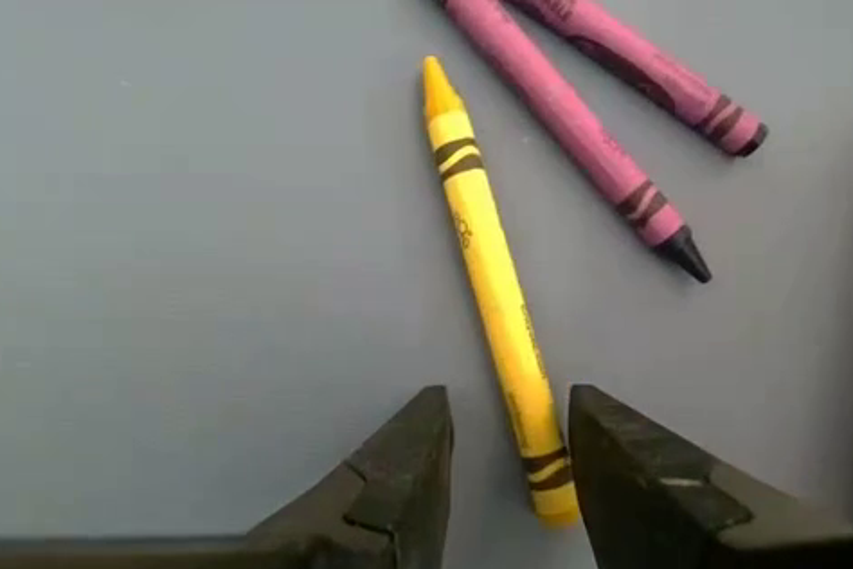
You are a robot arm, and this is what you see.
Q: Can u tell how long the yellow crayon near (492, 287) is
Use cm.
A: 9.3 cm
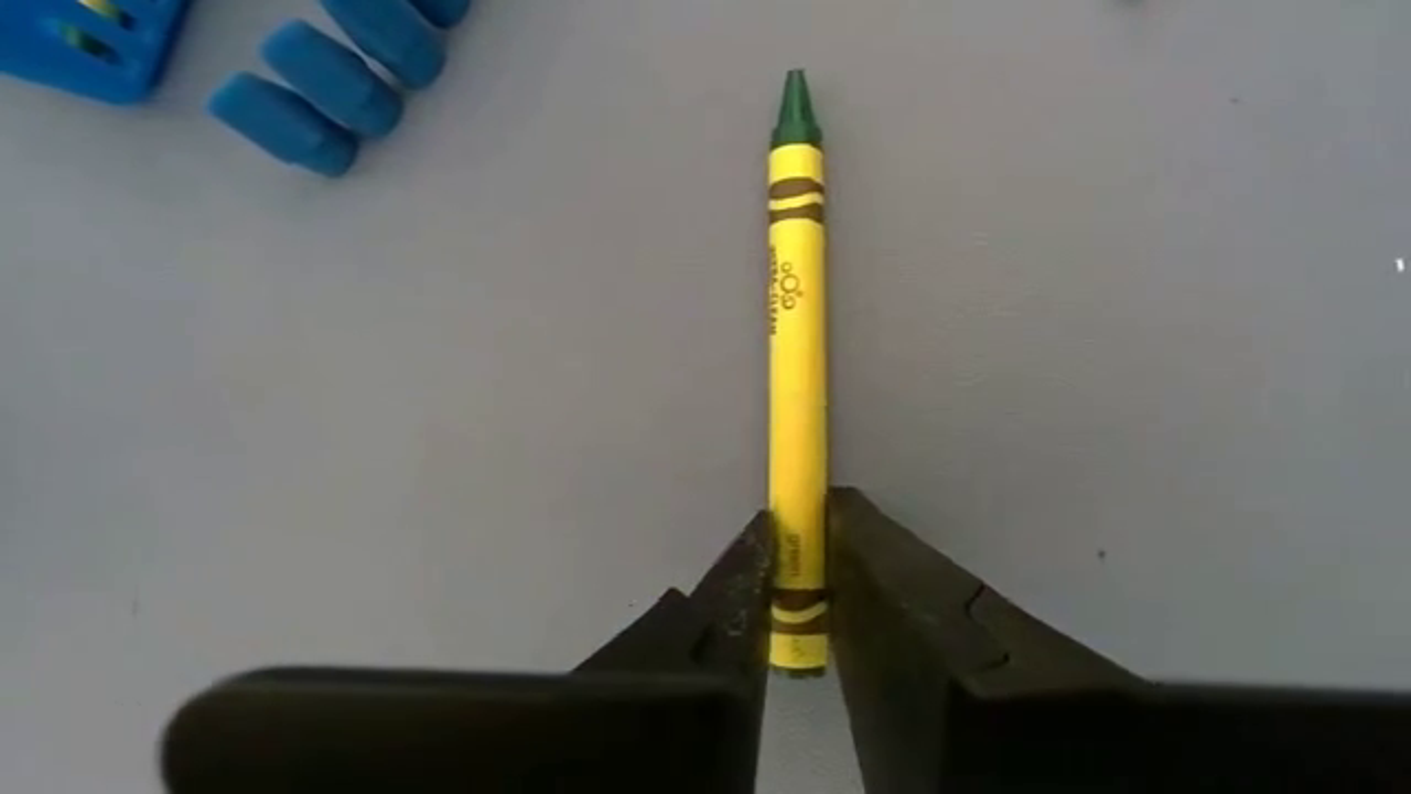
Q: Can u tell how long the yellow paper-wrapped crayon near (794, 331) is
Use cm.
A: 9.3 cm
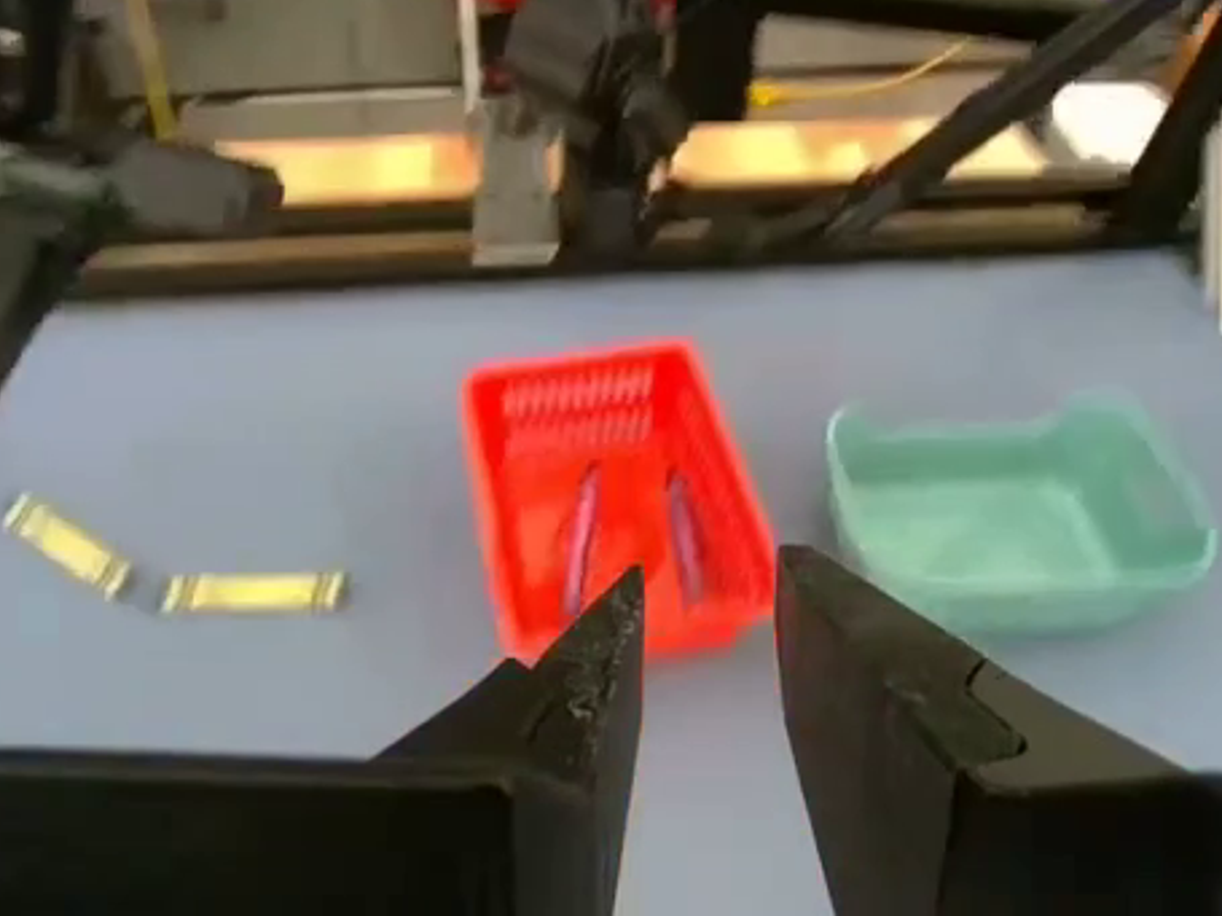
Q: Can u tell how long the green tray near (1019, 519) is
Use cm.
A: 16.0 cm
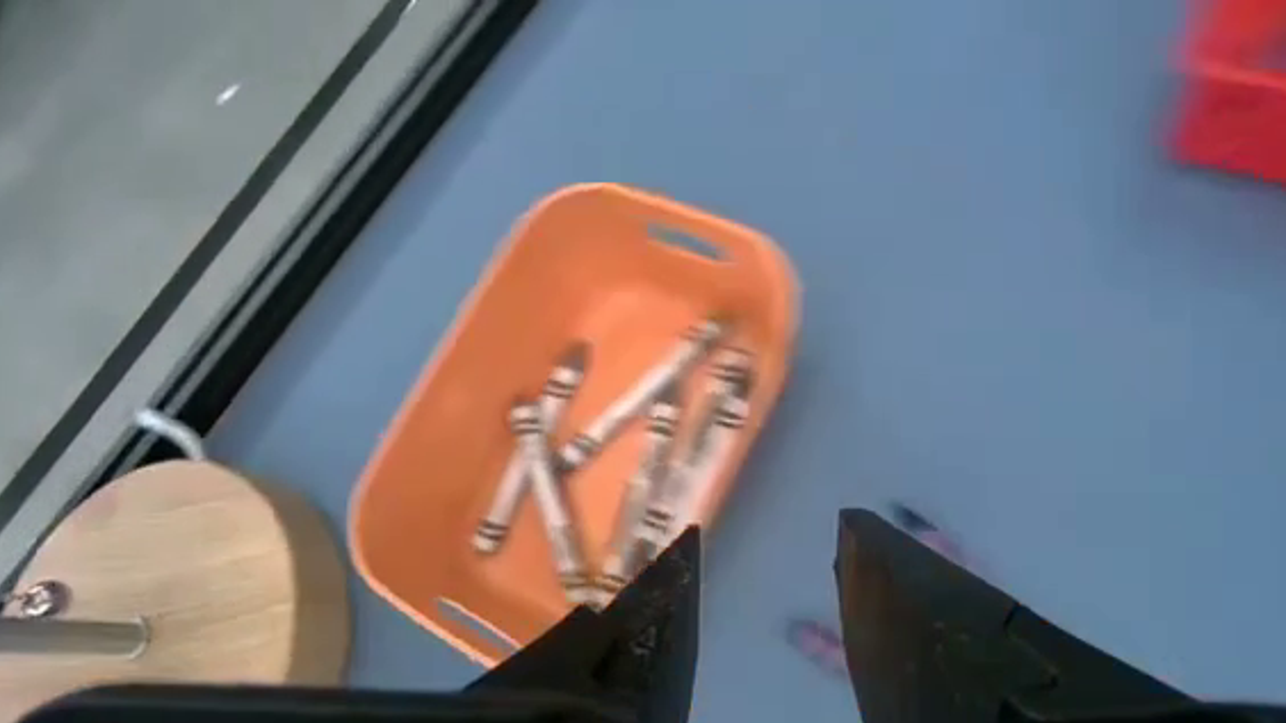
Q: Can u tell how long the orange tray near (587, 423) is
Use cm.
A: 15.6 cm
